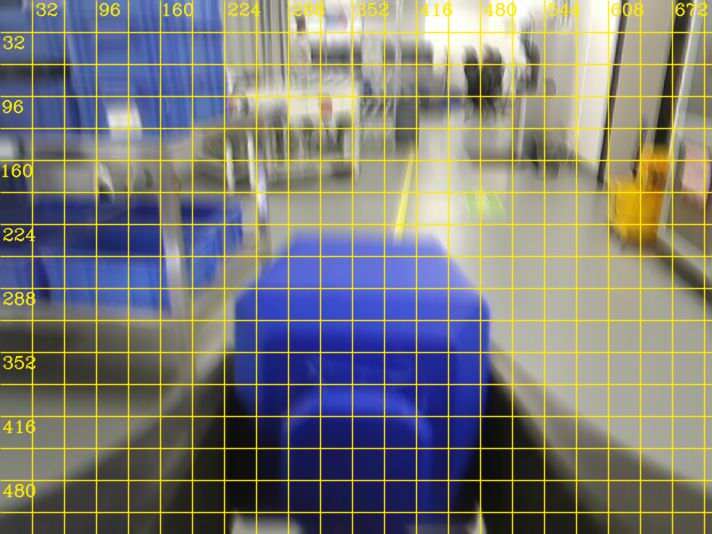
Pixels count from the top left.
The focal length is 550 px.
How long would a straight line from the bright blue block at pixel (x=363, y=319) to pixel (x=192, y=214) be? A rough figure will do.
Around 2.1 m

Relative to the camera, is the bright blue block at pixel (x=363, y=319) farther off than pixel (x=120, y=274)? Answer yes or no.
No

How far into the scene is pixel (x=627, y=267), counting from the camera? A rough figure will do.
Around 3.0 m

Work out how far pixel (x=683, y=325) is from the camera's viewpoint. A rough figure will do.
Around 2.4 m

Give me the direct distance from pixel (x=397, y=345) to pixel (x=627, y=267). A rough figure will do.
Around 3.3 m

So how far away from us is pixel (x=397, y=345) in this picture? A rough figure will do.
Around 0.1 m

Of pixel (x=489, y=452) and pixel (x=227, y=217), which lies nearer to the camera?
Pixel (x=489, y=452)

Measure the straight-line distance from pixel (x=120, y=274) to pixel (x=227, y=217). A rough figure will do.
Around 0.5 m

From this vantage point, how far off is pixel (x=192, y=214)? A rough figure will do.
Around 2.1 m

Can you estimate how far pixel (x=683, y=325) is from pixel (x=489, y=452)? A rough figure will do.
Around 2.7 m

